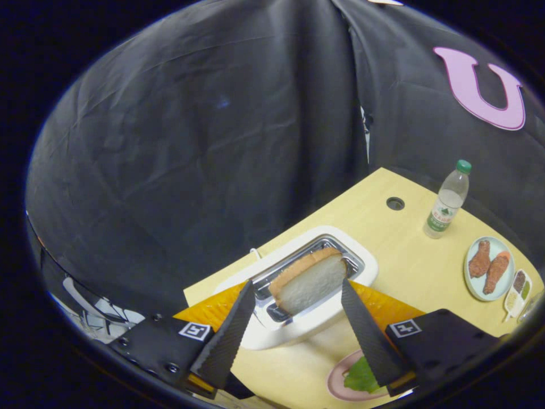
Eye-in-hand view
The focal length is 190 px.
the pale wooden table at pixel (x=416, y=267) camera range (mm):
288
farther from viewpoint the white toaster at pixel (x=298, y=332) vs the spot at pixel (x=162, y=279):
spot at pixel (x=162, y=279)
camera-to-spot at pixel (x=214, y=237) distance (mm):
654
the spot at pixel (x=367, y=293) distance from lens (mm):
105
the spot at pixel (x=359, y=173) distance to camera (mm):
735
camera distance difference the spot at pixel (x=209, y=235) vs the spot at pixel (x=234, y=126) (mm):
153
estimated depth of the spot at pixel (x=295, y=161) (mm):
609
